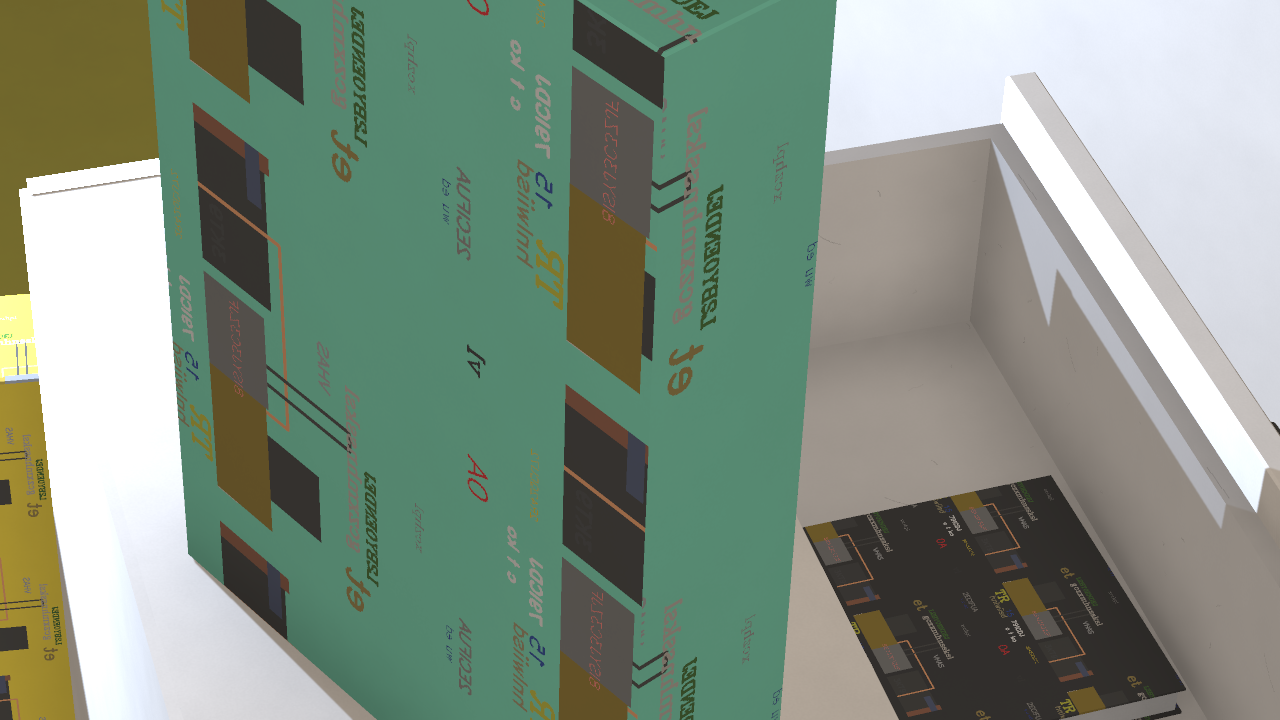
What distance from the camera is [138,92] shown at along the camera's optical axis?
3.238 meters

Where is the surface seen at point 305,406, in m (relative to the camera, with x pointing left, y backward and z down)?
(0.095, -0.986, 0.013)

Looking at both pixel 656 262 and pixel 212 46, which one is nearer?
pixel 656 262

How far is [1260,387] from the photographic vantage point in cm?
164.2

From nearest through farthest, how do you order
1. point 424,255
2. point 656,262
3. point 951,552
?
point 656,262 → point 424,255 → point 951,552

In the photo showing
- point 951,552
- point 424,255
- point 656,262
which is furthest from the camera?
point 951,552

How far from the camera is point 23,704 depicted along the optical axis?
4.700 feet

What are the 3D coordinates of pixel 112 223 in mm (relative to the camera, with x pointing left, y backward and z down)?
(184, -1217, -48)

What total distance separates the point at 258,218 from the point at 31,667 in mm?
509

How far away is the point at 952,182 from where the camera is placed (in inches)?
52.57

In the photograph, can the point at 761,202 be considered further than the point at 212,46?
No

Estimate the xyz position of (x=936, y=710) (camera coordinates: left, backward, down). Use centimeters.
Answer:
(-10.2, -120.1, 12.1)

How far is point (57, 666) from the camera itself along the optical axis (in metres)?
1.422

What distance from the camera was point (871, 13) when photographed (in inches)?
68.16

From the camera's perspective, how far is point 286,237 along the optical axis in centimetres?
95.2

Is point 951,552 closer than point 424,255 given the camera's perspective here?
No

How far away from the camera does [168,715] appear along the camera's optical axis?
1036 mm

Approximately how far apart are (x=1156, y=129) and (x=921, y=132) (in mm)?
160

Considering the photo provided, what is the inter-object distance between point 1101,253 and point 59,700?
0.477m

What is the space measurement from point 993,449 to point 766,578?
0.412m

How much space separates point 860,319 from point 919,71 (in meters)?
0.383

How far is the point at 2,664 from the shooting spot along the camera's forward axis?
4.647 feet

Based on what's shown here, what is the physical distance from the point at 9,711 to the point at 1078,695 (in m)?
0.470
